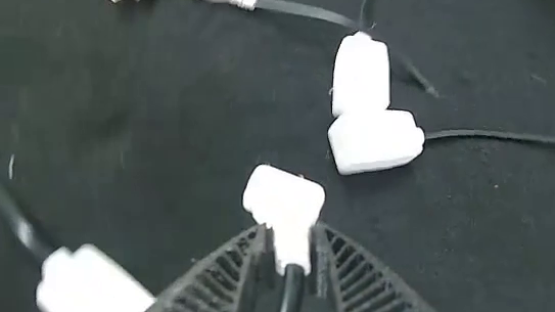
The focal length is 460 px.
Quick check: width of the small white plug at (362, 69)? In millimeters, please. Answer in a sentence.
The small white plug at (362, 69) has a width of 33 mm.

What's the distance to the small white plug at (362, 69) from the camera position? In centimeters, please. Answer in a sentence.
Along the camera's viewing axis, the small white plug at (362, 69) is 26.8 cm out.

